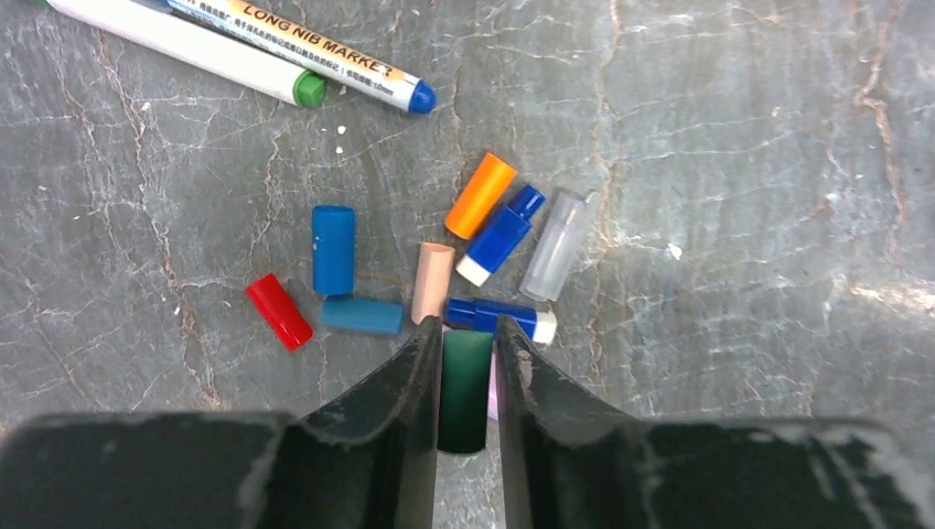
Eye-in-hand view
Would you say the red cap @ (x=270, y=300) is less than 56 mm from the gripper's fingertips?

No.

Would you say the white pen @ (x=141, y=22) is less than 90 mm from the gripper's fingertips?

No.

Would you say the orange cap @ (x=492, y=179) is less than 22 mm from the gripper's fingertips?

No.

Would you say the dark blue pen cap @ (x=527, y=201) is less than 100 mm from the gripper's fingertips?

Yes.

